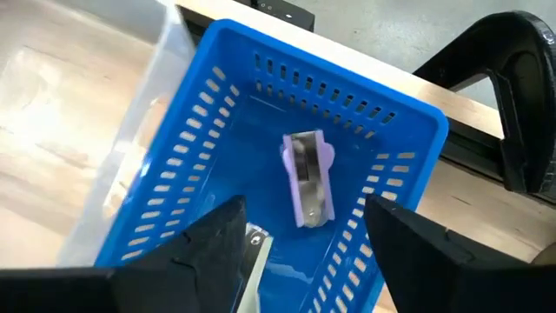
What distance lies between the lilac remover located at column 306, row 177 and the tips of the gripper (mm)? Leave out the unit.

44

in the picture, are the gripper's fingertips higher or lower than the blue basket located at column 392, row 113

lower

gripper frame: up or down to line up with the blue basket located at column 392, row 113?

up

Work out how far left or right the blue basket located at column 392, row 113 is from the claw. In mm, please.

40 to the right

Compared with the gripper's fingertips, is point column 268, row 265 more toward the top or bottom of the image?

bottom

